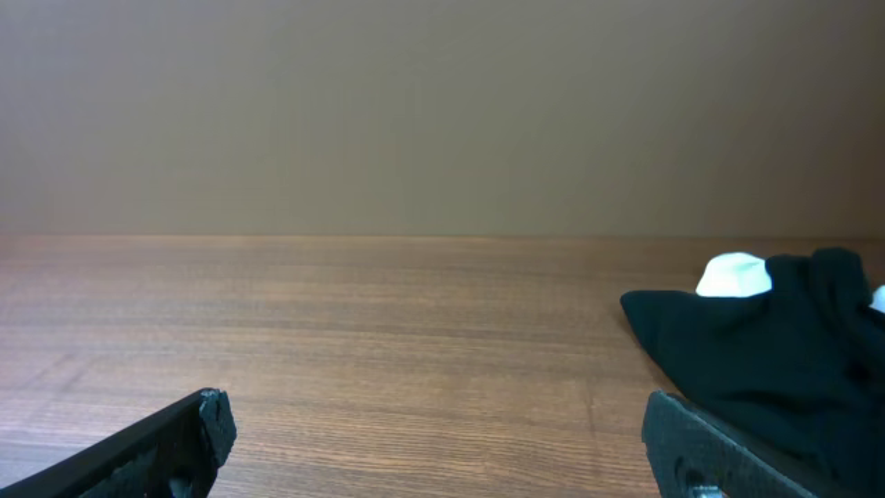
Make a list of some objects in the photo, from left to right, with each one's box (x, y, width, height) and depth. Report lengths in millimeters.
1. dark green cloth: [621, 249, 264, 246]; 341 mm
2. white cloth: [696, 252, 189, 61]; 454 mm

